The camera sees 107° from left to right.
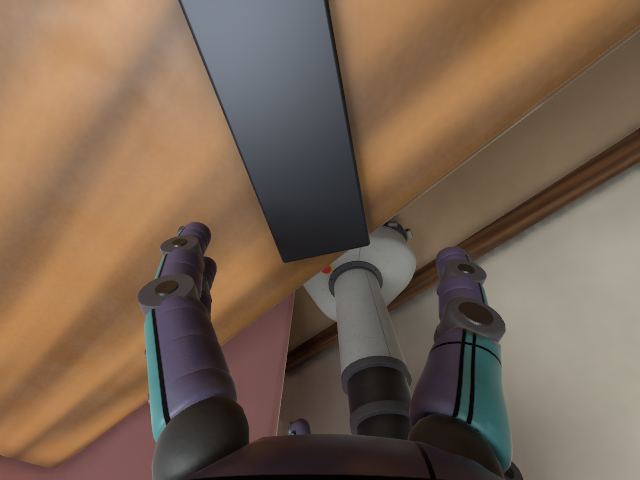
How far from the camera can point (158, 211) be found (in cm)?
13.3

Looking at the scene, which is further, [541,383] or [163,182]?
[541,383]

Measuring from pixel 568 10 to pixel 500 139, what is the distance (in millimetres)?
961

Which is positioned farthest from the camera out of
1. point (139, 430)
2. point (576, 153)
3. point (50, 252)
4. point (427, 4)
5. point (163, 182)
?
point (576, 153)

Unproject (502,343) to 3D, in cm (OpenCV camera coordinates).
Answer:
(58.0, 32.9, 75.2)

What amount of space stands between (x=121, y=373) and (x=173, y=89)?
235 millimetres

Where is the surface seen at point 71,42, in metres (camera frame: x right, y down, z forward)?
(-0.102, -0.081, 0.097)

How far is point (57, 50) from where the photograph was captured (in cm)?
9.8

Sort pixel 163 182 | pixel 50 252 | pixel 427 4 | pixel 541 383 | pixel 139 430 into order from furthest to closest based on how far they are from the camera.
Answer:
pixel 541 383 → pixel 139 430 → pixel 50 252 → pixel 163 182 → pixel 427 4

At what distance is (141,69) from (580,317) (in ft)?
3.367

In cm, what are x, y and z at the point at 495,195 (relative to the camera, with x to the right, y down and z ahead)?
(69.7, -17.7, 94.0)

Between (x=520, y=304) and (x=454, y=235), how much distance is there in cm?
34.5

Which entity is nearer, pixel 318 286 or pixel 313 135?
pixel 313 135

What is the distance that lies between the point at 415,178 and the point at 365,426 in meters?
0.472

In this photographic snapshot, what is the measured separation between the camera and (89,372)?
205 millimetres

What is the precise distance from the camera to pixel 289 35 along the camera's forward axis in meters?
0.088

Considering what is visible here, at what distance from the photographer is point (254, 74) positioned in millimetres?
94

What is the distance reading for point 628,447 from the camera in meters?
0.484

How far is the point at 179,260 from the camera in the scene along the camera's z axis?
65 mm

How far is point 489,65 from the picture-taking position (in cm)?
10.1

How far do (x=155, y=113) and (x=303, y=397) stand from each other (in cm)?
137.1

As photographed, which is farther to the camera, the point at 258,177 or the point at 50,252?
the point at 50,252

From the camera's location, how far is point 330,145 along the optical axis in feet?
0.349
